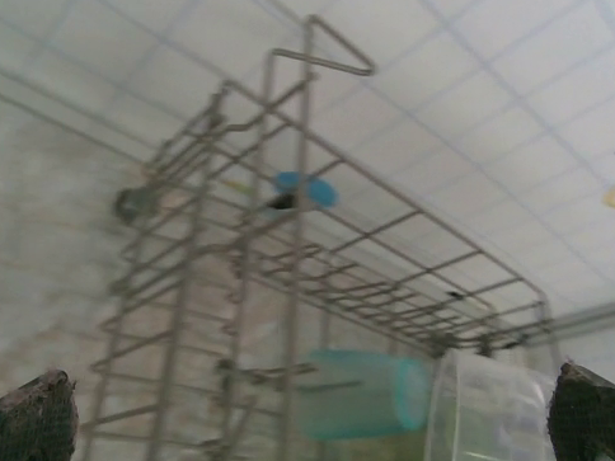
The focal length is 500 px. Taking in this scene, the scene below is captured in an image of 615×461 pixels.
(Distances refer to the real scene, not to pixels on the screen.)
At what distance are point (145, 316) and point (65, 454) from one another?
13.24 inches

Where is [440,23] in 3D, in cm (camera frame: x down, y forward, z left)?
(-16.7, 39.7, -10.7)

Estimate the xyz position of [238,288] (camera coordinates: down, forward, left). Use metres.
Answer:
(0.057, 0.488, 0.068)

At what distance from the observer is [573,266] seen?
760mm

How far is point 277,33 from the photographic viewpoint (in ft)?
1.33

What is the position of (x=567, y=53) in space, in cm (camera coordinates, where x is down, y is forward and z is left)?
(-15.2, 42.4, -22.4)

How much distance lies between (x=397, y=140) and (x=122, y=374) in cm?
33.9

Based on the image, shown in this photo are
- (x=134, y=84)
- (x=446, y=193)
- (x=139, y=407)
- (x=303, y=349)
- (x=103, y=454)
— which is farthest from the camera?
(x=446, y=193)

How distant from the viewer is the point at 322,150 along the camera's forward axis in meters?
0.53

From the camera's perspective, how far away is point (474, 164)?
55.2 centimetres

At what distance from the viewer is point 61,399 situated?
0.298ft

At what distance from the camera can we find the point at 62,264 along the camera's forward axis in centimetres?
38.8

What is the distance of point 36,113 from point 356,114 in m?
0.29

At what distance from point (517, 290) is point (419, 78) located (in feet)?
1.69

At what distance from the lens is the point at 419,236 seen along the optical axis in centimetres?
68.4

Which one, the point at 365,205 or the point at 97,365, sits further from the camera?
the point at 365,205

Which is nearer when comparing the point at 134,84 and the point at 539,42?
the point at 539,42

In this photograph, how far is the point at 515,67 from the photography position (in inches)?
17.16

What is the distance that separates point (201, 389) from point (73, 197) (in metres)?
0.20

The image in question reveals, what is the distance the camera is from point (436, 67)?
0.44 metres

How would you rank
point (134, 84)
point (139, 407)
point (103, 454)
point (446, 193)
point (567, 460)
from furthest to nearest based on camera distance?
point (446, 193), point (134, 84), point (139, 407), point (103, 454), point (567, 460)

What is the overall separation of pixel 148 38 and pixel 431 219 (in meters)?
0.40

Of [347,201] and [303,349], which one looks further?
[347,201]
